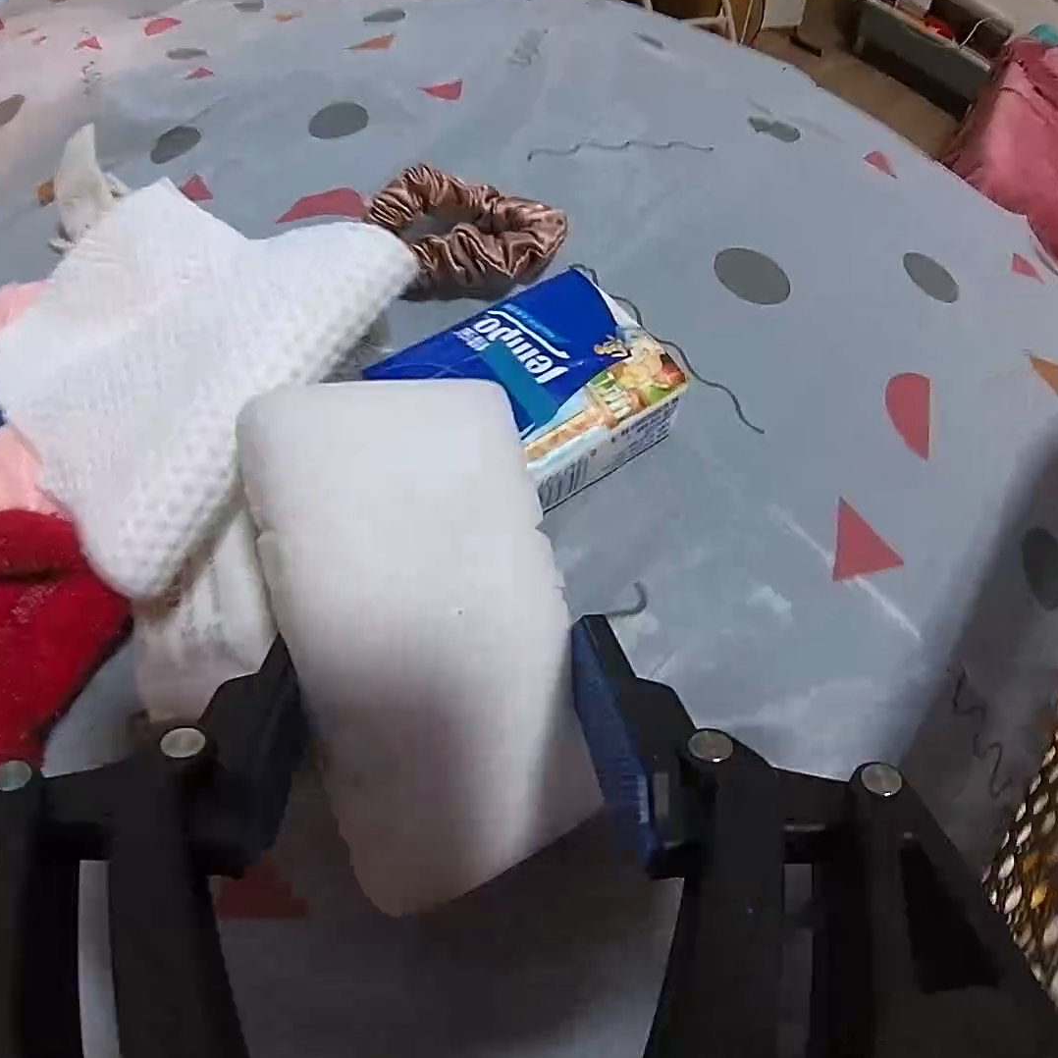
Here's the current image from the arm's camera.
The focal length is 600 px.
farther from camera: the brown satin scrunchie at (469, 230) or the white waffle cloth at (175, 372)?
The brown satin scrunchie
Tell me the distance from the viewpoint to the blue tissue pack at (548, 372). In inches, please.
5.9in
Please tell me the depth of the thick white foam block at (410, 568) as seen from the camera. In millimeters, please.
107mm
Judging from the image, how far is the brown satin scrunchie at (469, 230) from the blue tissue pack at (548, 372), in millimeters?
65mm
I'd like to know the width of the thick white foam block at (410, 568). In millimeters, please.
53mm
